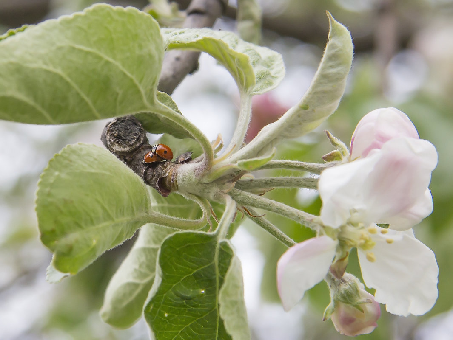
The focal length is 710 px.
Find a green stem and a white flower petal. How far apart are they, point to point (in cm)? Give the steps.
Green stem: at (276, 208), depth ≈ 15.9 cm
White flower petal: at (380, 186), depth ≈ 15.2 cm
Gap across the image ≈ 2.2 cm
Depth gap = 15.9 - 15.2 = 0.7 cm
Straight-line distance = √(gap across the image² + depth gap²) = √(2.2² + 0.7²) = 2.3 cm
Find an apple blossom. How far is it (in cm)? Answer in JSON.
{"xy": [366, 206], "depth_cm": 15.3}
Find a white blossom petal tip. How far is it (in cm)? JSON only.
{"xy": [401, 272], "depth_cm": 16.0}
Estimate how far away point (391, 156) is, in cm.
15.0
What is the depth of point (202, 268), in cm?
16.0
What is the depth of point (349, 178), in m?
0.142
